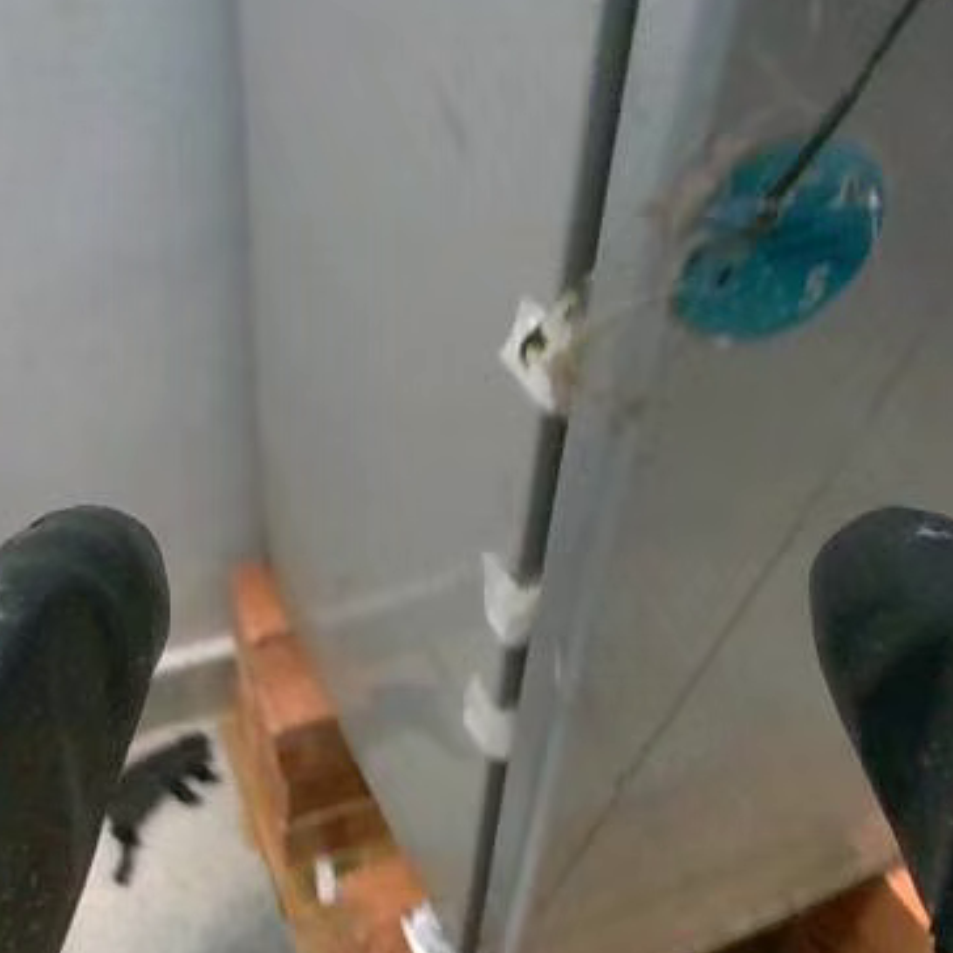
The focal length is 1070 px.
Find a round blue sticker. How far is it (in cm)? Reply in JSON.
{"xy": [763, 273], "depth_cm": 31.5}
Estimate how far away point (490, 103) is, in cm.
36.0
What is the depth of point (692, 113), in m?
0.276
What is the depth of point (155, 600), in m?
0.100
